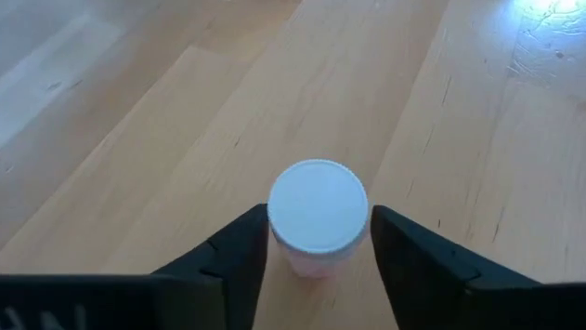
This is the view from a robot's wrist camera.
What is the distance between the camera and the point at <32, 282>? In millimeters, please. 35 millimetres
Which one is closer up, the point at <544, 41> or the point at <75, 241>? The point at <75, 241>
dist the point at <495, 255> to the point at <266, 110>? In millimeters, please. 130 millimetres
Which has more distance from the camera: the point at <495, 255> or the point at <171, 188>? The point at <171, 188>
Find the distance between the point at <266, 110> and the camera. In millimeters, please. 169 millimetres
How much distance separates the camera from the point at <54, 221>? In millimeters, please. 143 millimetres
